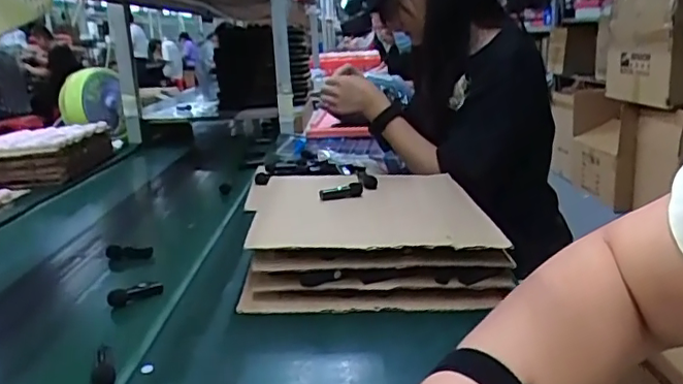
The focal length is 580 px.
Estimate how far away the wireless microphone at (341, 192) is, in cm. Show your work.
Edges: (319, 195), (363, 188)
True size across the view ≈ 6.4 cm
Size in pixels = √((363 − 319)² + (195 − 188)²) = 45 px
Depth = focal length × true size ÷ size in pixels = 580 × 6.4 ÷ 45 = 82.5 cm
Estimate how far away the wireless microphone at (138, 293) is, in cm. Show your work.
Edges: (107, 302), (162, 283)
True size across the view ≈ 6.9 cm
Size in pixels = √((162 − 107)² + (302 − 283)²) = 58 px
Depth = focal length × true size ÷ size in pixels = 580 × 6.9 ÷ 58 = 69.0 cm
